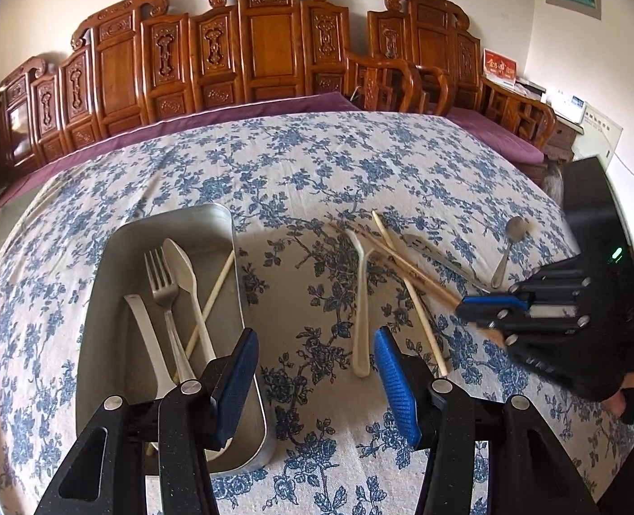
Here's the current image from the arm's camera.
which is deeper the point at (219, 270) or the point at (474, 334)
The point at (219, 270).
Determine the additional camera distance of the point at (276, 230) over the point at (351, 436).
13 centimeters.
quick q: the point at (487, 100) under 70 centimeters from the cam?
Nope.
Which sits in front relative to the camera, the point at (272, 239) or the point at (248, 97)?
The point at (272, 239).
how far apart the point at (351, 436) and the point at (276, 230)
21 centimeters.
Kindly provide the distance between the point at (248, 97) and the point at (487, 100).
127 centimeters.
